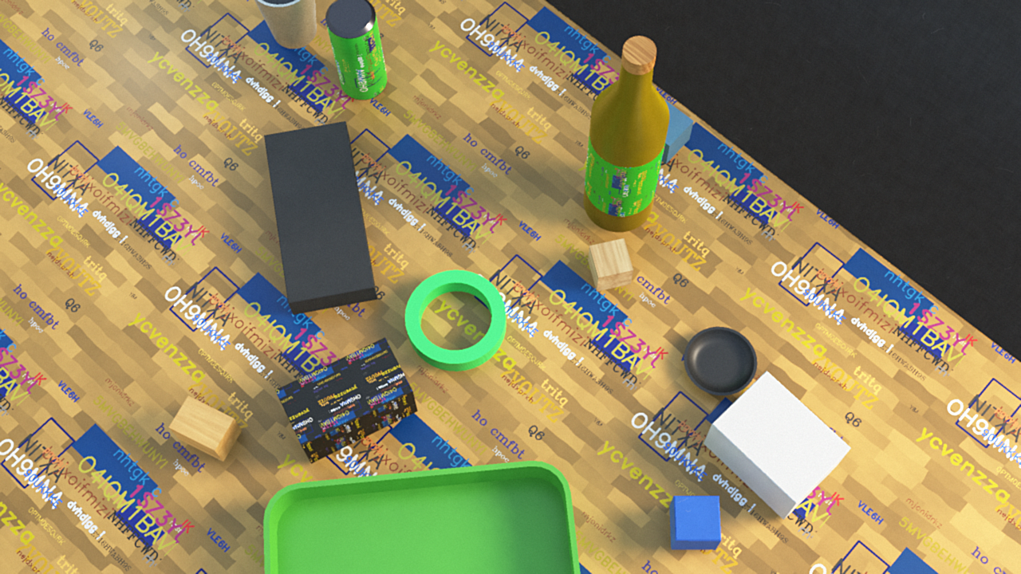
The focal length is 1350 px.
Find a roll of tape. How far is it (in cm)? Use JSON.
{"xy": [447, 285], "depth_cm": 142.5}
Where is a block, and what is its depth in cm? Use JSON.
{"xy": [205, 428], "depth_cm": 134.3}
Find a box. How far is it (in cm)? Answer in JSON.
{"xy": [347, 400], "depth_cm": 132.5}
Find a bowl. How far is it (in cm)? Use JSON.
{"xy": [720, 360], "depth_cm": 140.4}
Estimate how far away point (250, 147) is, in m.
1.511
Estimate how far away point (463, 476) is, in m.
1.330
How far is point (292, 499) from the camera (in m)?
1.338
